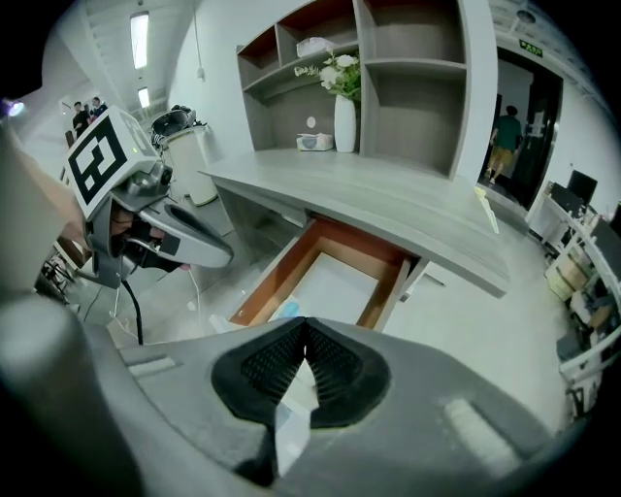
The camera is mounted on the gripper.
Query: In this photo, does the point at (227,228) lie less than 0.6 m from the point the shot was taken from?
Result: No.
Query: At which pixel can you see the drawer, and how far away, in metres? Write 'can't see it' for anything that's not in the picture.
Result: (272,276), 0.239 m
